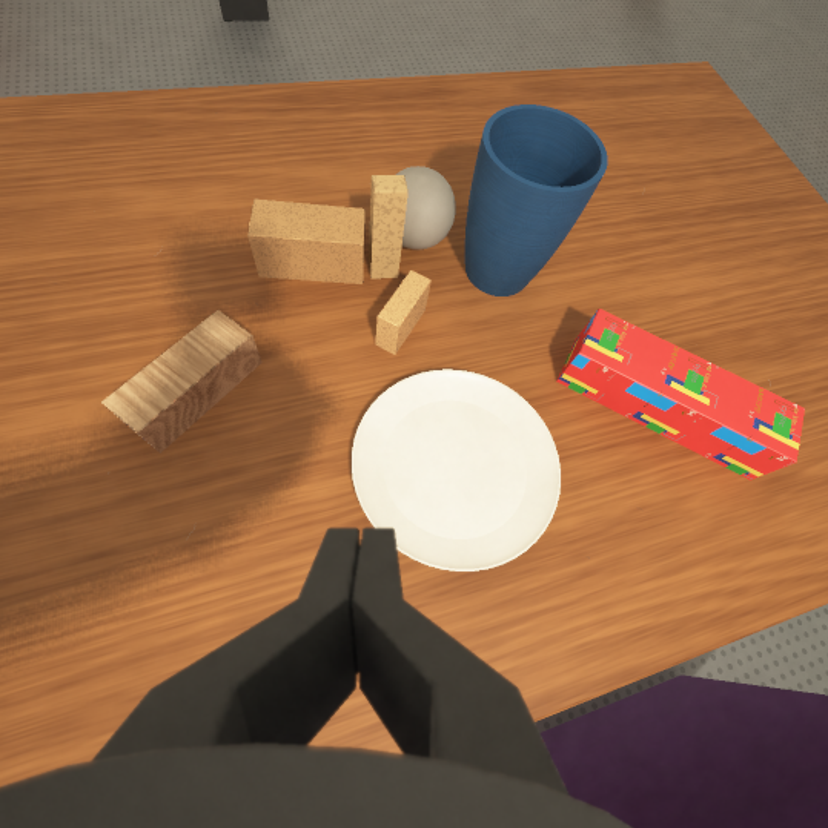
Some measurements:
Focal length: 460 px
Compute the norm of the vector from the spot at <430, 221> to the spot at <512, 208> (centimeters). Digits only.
8.5
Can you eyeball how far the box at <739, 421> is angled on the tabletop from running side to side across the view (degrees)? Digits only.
28
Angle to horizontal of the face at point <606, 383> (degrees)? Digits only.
90
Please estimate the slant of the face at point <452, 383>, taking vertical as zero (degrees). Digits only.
67
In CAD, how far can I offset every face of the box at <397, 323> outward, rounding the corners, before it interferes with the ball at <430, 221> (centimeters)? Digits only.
4.2
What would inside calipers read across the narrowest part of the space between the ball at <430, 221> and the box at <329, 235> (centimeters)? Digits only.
1.8
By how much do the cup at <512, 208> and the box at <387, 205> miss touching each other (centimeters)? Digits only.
5.1
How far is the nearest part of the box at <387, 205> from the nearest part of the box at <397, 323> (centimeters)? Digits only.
2.6
